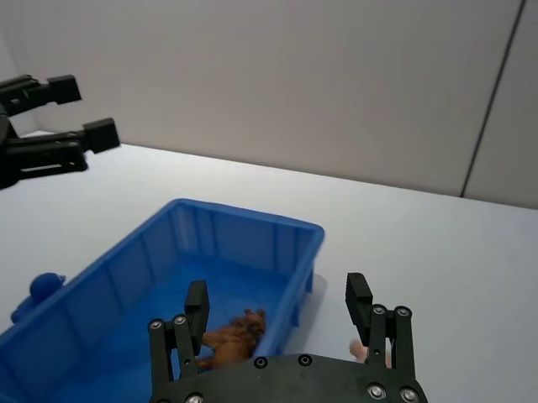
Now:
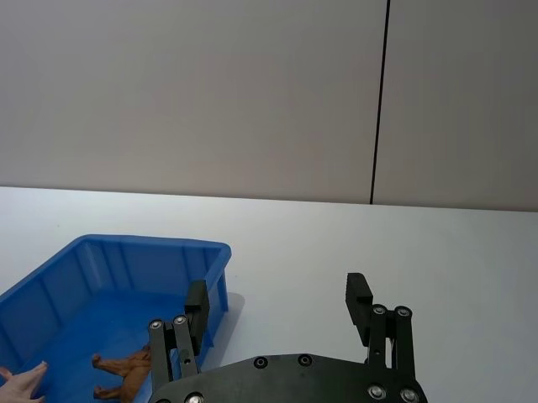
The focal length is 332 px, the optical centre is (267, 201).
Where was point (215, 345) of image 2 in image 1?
[300, 325]
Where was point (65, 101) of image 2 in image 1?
[158, 60]
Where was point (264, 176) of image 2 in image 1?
[348, 155]
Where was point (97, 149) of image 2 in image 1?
[183, 111]
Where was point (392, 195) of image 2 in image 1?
[491, 191]
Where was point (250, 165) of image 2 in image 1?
[335, 142]
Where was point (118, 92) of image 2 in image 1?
[209, 55]
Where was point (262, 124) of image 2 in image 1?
[356, 100]
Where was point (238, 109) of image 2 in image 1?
[332, 81]
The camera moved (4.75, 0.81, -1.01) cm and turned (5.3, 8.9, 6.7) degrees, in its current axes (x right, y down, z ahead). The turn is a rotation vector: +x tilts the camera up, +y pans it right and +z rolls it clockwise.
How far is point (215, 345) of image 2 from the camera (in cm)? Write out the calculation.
In image 1: (300, 325)
Lens distortion: small
With the camera's turn undone = (300, 325) rotated by (-5.3, -8.9, -6.7) degrees = (265, 358)
Parallax in x = 265 − 215 = 50 px
Pixels from centre = 265 − 267 = -2 px
Depth = (focal length × move right − pixels from centre × move ahead) / parallax = (332 × 4.75 − (-2) × (-1.01)) / 50 = (1577 − 2.02) / 50 = 1574.98 / 50 = 31.5 cm
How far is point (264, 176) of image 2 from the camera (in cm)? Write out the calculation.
In image 1: (348, 155)
Lens distortion: small
With the camera's turn undone = (348, 155) rotated by (-5.3, -8.9, -6.7) degrees = (291, 181)
Parallax in x = 291 − 264 = 27 px
Pixels from centre = 291 − 267 = 24 px
Depth = (focal length × move right − pixels from centre × move ahead) / parallax = (332 × 4.75 − 24 × (-1.01)) / 27 = (1577 − (-24.24)) / 27 = 1601.24 / 27 = 59.3 cm
